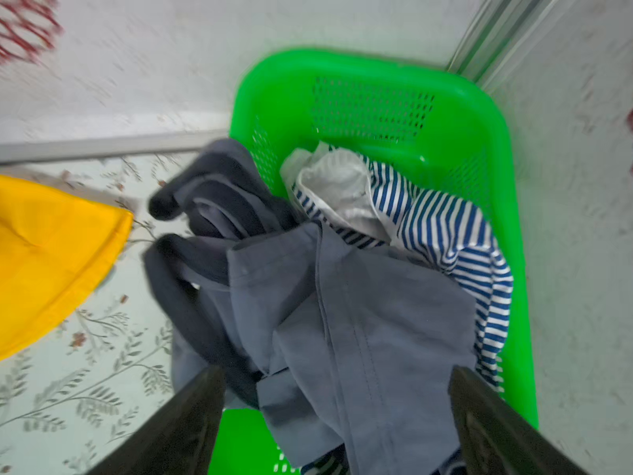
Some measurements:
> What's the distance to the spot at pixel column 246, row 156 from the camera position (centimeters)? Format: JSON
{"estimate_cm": 23.5}
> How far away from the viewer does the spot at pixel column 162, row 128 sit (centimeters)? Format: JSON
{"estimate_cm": 36.0}
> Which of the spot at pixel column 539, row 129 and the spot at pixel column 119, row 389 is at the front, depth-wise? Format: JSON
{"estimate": "spot at pixel column 539, row 129"}
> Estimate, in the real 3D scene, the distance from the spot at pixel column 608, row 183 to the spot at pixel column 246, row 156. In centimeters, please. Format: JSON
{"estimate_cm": 28.9}
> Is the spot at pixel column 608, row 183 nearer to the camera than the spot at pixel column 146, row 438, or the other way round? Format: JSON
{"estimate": "spot at pixel column 146, row 438"}
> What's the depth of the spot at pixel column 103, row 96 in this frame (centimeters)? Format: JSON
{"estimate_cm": 31.3}
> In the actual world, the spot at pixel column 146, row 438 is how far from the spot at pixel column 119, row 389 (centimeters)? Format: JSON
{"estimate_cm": 28.0}
